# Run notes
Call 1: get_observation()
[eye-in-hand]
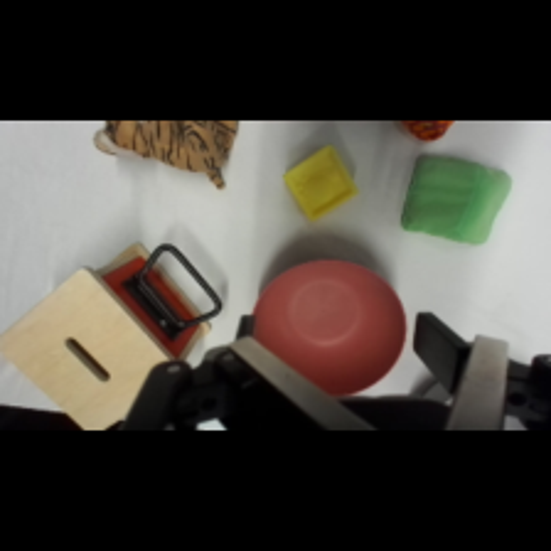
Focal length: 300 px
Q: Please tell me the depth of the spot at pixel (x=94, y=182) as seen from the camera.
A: 14.3 inches
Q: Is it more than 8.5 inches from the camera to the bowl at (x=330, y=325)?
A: yes
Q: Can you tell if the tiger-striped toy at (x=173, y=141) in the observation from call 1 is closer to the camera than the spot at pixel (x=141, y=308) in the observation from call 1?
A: yes
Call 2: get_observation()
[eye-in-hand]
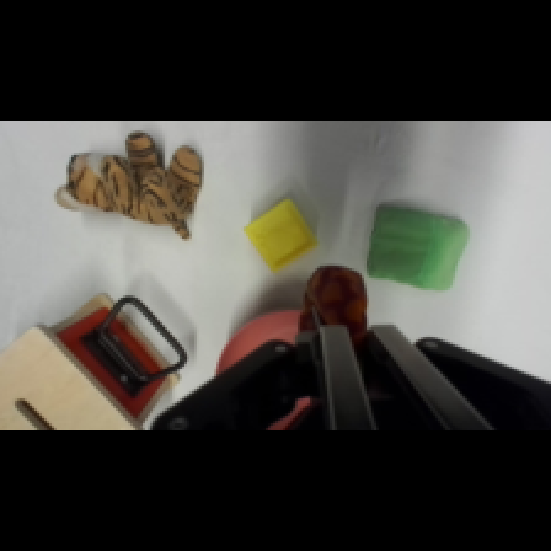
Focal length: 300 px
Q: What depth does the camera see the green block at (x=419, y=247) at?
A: 11.8 inches
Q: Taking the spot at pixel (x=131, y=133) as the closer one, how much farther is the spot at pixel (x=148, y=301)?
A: 3.0 inches
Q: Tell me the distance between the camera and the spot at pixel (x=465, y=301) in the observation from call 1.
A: 14.6 inches
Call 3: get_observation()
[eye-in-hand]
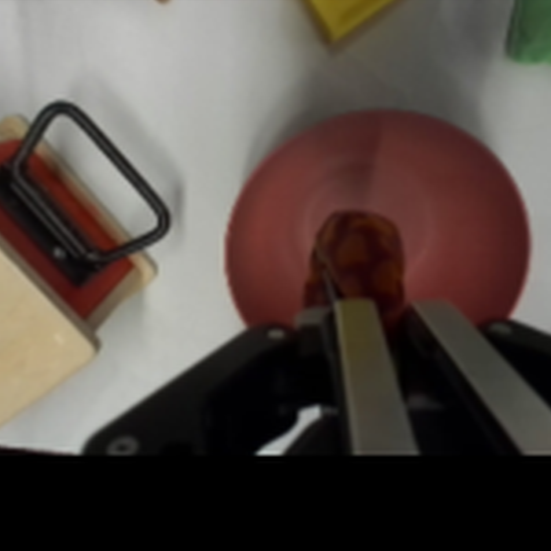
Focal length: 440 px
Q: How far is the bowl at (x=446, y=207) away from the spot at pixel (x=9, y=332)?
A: 10.6 inches
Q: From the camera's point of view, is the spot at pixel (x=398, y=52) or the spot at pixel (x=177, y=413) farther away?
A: the spot at pixel (x=398, y=52)
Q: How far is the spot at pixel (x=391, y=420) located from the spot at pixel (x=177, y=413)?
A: 1.5 inches
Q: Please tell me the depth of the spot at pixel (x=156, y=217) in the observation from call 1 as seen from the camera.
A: 14.6 inches
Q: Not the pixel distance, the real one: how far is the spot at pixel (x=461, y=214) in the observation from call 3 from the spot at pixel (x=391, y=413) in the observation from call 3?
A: 9.1 inches
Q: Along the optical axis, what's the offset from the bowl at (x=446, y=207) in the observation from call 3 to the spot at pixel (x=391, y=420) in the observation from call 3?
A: -8.1 inches
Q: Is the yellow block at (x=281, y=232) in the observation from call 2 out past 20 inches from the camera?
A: no
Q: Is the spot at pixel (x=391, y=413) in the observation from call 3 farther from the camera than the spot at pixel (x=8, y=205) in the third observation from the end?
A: no
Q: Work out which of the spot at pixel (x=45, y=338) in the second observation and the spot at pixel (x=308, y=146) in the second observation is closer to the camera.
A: the spot at pixel (x=45, y=338) in the second observation
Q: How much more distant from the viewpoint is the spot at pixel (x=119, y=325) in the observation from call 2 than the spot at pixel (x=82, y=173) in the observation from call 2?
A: 2.9 inches
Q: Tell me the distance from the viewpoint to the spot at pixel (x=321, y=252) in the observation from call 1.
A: 14.4 inches
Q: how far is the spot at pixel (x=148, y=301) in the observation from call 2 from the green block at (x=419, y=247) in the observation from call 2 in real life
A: 12.6 inches
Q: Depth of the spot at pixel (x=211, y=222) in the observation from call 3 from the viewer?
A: 12.6 inches
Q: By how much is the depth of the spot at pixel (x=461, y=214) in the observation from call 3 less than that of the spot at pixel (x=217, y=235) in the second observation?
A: 2.7 inches
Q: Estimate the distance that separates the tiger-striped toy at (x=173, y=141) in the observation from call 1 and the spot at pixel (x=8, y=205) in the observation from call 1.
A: 10.5 inches
